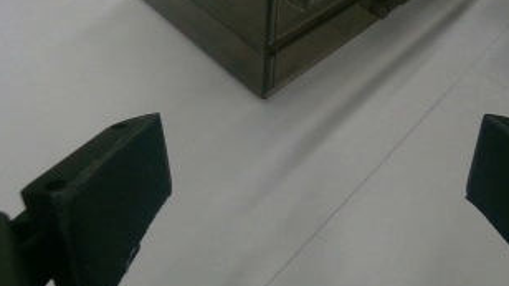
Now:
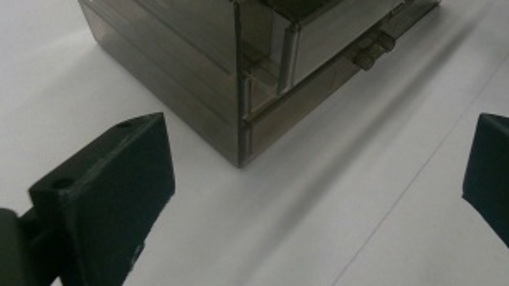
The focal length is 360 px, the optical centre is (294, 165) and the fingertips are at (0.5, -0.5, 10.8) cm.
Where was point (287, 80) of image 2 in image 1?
out of view
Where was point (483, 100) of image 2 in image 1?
[493, 52]
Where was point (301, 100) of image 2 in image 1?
[320, 43]
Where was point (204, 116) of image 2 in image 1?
[232, 52]
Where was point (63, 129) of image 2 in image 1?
[99, 67]
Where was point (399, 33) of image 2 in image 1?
out of view
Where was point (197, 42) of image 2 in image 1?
out of view
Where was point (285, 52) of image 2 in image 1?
out of view
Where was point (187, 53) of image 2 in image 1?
out of view
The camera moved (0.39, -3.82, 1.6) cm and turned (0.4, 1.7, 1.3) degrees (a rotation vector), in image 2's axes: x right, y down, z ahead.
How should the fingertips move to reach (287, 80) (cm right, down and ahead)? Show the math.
Match in image 1: out of view, so can't triangulate
Depth ≈ 13.5 cm
Right of the camera = (x - centre x) × depth / focal length = (287 - 294) × 13.5 / 360 = -0.3 cm
Down from the camera = (y - centre y) × depth / focal length = (80 - 165) × 13.5 / 360 = -3.2 cm
From the fingertips = (right, down, depth) - fingertips = (-0.3, -3.2, 13.5) - (0.5, -0.5, 10.8) = (-0.8, -2.7, 2.7) cm
Between the fingers? no
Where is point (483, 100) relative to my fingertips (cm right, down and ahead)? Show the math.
Match in image 1: (493, 52)
Lens distortion: small
Without the rotation = (493, 52) rotated by (-0.4, -1.7, -1.3) degrees = (476, 52)
Disparity in y = 52 - 100 = -48 px
Pixels from centre = 52 - 165 = -113 px
Depth = (focal length × move down - pixels from centre × move ahead) / disparity = (360 × (-3.82) - (-113) × 1.6) / (-48) = (-1375.2 - (-180.8)) / (-48) = -1194.4 / (-48) = 24.9 cm
Right of the camera = (x - centre x) × depth / focal length = (483 - 294) × 24.9 / 360 = 13.1 cm
Down from the camera = (y - centre y) × depth / focal length = (100 - 165) × 24.9 / 360 = -4.5 cm
From the fingertips = (right, down, depth) - fingertips = (13.1, -4.5, 24.9) - (0.5, -0.5, 10.8) = (12.6, -4.0, 14.1) cm
Between the fingers? no
